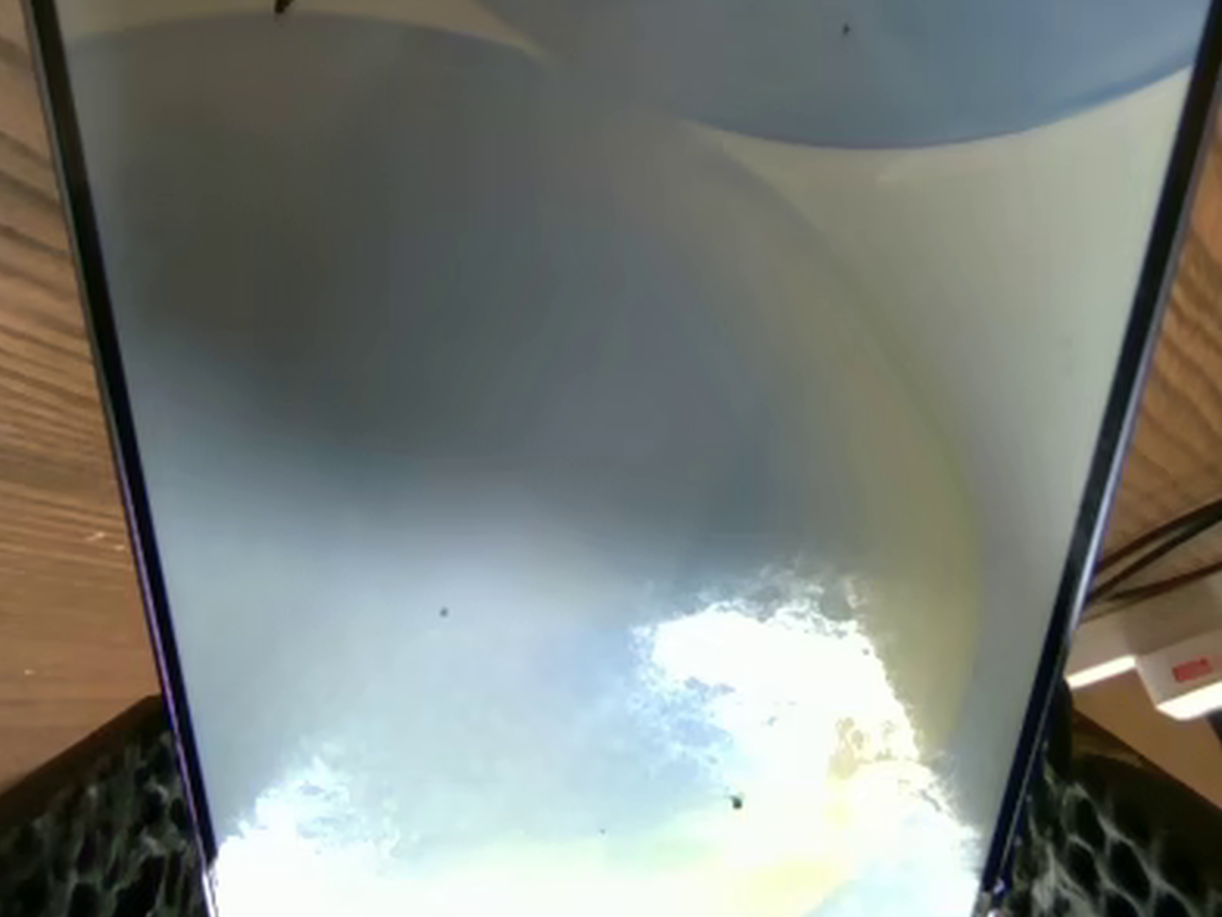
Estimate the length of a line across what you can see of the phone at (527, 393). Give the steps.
True span ≈ 7.4 cm
Edges: (107, 393), (1136, 393)
Apparent span = 1136 − 107 = 1029 px
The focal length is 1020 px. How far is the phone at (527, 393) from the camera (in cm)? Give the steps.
Depth = focal length × true span ÷ apparent span = 1020 × 7.4 ÷ 1029 = 7.3 cm
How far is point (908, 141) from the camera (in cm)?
6.5
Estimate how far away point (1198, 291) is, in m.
0.20
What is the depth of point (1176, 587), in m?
0.51
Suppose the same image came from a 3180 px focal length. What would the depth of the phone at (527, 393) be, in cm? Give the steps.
Depth = focal length × true span ÷ apparent span = 3180 × 7.4 ÷ 1029 = 22.9 cm
